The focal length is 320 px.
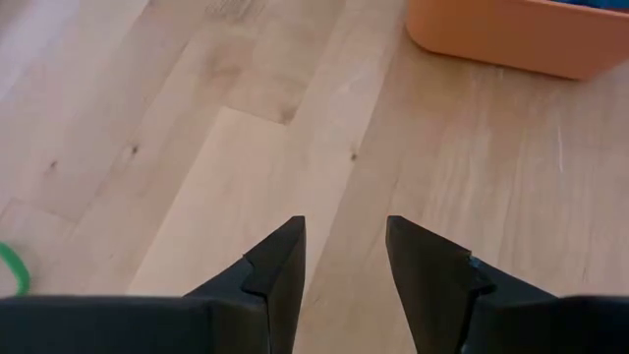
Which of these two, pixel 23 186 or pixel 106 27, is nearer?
pixel 23 186

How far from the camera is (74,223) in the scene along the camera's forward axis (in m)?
0.185

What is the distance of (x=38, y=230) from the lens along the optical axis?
0.184 meters

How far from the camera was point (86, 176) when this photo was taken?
0.195 metres

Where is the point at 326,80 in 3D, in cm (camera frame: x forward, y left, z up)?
(21.5, -0.7, 6.7)

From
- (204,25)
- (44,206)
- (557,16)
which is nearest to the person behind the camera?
(557,16)

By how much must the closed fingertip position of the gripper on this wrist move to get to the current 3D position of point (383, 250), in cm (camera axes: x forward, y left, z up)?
(6.9, -2.7, -2.0)

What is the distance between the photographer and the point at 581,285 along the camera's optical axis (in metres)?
0.171

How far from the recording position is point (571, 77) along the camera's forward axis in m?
0.204

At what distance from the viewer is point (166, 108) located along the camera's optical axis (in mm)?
209

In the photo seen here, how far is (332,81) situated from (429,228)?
0.114m

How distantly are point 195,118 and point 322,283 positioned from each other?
0.431 feet

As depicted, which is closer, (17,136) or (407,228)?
(407,228)

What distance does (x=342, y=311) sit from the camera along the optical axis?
0.553 ft

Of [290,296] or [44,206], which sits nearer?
[290,296]

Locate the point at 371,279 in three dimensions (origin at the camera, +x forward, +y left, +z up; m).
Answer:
(0.173, -0.029, -0.054)

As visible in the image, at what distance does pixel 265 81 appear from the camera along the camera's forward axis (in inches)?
8.47

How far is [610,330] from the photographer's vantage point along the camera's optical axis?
1.38 inches

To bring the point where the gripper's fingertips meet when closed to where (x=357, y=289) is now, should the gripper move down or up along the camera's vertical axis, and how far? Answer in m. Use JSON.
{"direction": "down", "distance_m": 0.040}

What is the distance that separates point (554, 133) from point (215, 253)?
22.1cm

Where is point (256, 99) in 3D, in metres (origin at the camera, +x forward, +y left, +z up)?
(0.211, 0.040, 0.053)

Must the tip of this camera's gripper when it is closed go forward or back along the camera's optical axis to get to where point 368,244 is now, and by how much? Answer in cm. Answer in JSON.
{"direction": "forward", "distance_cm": 7.0}

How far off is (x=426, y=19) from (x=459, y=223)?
0.125 meters

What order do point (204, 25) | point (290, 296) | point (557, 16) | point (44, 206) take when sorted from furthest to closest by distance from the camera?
point (204, 25) > point (44, 206) > point (557, 16) > point (290, 296)

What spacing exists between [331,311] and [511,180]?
0.431 feet

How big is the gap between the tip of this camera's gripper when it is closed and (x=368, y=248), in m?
0.074

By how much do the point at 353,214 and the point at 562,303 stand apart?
146 millimetres
